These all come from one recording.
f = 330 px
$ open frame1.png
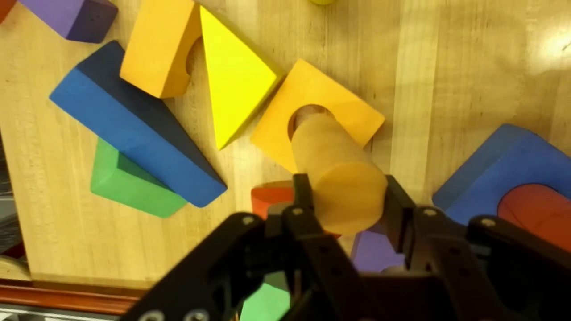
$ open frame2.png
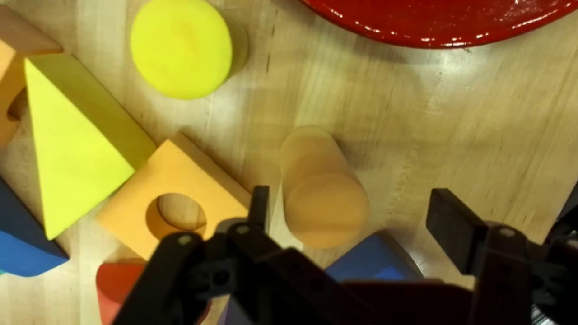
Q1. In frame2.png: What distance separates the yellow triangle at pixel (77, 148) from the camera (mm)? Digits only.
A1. 173

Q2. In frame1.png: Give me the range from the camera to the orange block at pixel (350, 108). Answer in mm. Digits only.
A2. 233

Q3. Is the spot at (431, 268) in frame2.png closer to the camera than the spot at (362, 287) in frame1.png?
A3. nope

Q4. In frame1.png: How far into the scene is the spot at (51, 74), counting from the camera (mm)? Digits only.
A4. 314

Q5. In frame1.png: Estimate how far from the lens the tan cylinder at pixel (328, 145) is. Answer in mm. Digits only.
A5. 170

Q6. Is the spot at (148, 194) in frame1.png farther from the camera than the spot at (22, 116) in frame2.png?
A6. yep

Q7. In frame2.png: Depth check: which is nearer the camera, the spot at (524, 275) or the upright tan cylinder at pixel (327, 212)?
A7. spot at (524, 275)

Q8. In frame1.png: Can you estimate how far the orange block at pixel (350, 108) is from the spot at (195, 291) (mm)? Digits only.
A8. 179

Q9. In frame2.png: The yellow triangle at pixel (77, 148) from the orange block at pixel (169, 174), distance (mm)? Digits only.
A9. 48

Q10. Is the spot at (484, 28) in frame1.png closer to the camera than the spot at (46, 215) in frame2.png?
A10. nope

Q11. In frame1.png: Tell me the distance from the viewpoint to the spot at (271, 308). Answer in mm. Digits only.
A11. 272

